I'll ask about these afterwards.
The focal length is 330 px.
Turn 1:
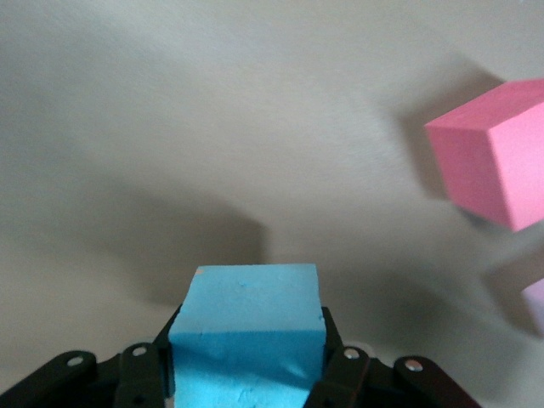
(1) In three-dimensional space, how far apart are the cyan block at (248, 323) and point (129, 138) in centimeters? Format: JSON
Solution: {"answer_cm": 13.6}
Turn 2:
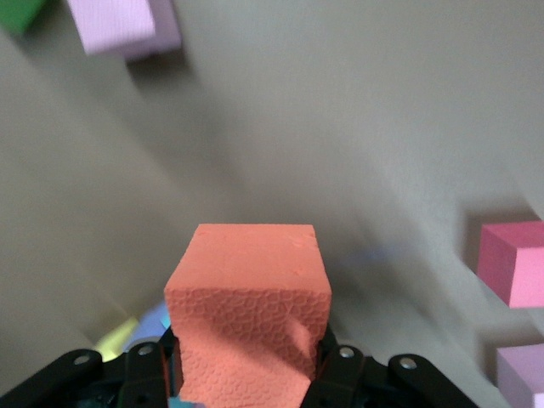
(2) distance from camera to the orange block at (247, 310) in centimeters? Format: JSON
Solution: {"answer_cm": 12.0}
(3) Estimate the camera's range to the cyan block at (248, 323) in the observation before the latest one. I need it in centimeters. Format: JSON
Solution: {"answer_cm": 12.5}
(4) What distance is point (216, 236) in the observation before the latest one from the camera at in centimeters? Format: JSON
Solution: {"answer_cm": 21.9}
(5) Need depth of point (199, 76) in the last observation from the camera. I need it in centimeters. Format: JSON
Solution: {"answer_cm": 31.4}
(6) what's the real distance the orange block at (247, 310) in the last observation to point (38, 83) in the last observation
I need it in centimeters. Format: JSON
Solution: {"answer_cm": 34.6}
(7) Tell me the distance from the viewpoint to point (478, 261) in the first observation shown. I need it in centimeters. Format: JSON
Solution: {"answer_cm": 24.3}
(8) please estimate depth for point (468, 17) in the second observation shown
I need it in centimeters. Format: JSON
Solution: {"answer_cm": 28.5}
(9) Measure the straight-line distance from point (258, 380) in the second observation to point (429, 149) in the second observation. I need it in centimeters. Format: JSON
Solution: {"answer_cm": 27.6}
